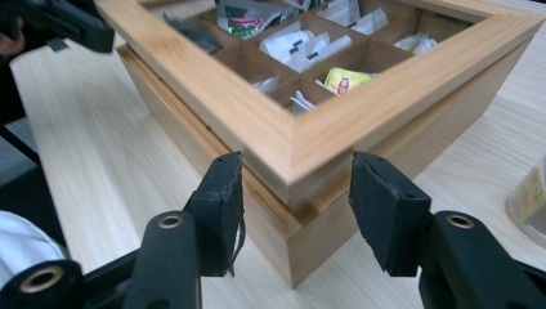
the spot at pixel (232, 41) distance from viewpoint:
0.23 m
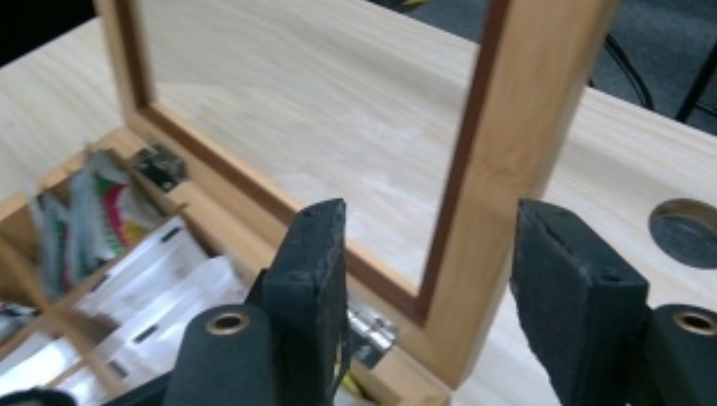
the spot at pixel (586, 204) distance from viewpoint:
0.30 m
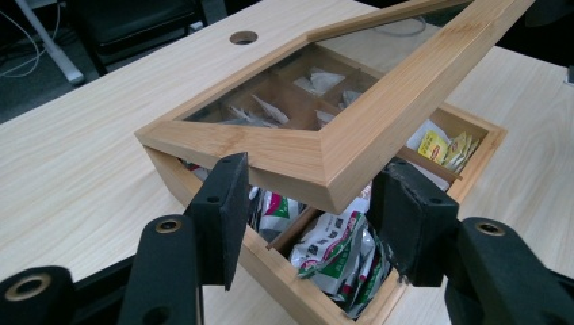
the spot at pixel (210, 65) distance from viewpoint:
0.46 m
